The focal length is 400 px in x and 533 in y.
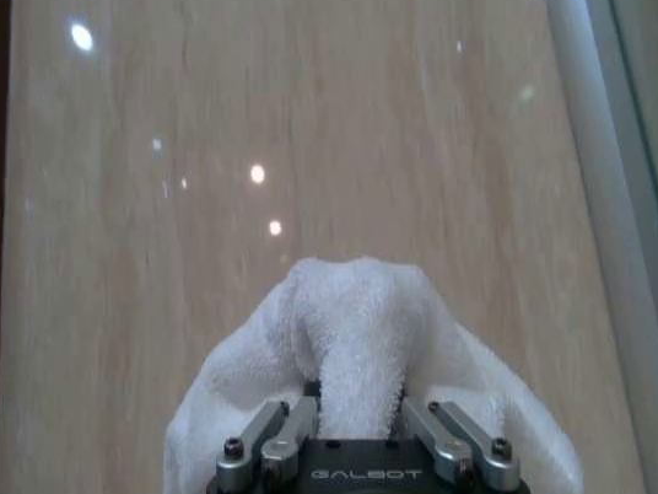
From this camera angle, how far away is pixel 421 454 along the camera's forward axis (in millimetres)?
134

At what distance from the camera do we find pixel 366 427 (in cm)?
16.3

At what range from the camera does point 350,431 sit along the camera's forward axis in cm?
16.3

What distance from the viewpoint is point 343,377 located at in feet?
0.552

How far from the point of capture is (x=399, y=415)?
6.63 inches

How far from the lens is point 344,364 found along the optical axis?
168mm
